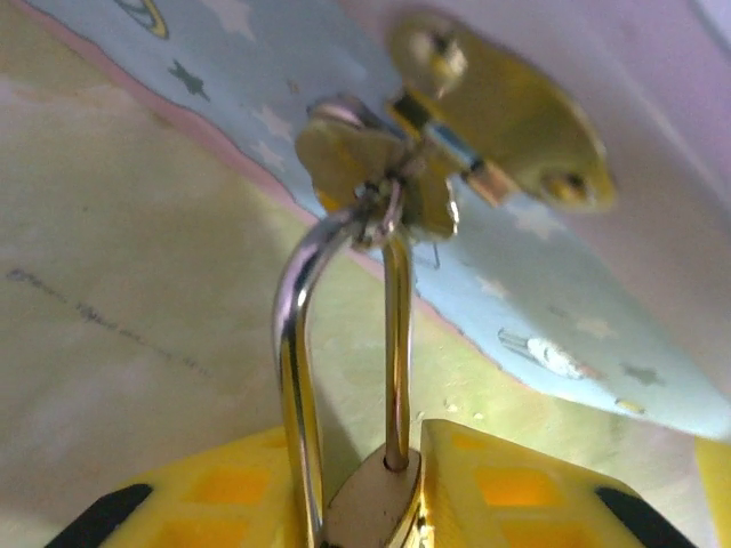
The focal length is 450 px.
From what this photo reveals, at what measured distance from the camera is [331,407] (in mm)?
98

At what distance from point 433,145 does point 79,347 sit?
6.9 centimetres

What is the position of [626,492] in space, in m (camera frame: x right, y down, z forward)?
(0.036, 0.030, 0.061)

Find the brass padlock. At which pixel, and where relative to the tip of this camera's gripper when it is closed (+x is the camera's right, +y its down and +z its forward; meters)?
[368, 507], offset (-0.001, 0.010, -0.019)

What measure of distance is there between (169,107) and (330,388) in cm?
6.5

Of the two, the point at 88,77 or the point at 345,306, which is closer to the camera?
the point at 88,77

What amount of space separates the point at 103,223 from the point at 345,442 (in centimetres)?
6.6

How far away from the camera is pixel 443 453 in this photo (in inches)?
2.87

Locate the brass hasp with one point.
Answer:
(503,114)

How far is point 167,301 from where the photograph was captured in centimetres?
8.4

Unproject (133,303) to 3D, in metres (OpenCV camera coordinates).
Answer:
(-0.042, 0.005, 0.081)

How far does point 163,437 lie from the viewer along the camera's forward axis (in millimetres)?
83

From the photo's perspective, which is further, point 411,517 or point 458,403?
point 458,403

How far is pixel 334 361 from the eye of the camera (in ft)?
0.32

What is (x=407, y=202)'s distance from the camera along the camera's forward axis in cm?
6.6

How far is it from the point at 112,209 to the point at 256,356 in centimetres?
3.8

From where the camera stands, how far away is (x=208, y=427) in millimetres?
87

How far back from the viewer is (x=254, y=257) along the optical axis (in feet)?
0.30
